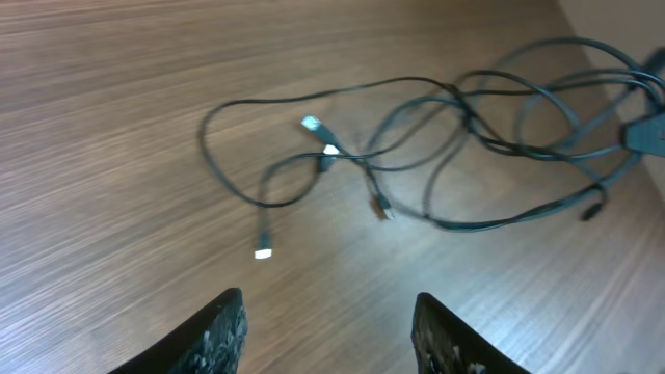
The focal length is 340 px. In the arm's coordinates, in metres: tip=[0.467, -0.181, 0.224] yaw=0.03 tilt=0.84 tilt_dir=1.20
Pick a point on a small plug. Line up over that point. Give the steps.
Small plug: at (264, 252)
Where the gripper would land: (226, 294)
Error right in the picture ≈ 0.031 m
Error up in the picture ≈ 0.039 m
Picture right, in the arm's axes = (cos(yaw), sin(yaw)) = (cos(0.03), sin(0.03)) = (1.000, 0.030)
Picture up, in the arm's axes = (-sin(yaw), cos(yaw)) = (-0.030, 1.000)
Move = error right × picture right + error up × picture up = 0.031 × (1.000, 0.030) + 0.039 × (-0.030, 1.000) = (0.030, 0.040) m
Goal = tip + move = (0.467, -0.181) + (0.030, 0.040) = (0.497, -0.141) m
Distance to move = √(0.030² + 0.040²) = 0.050 m
Lined up before moving (within 0.02 m)? 0.050 ≥ 0.02, so no
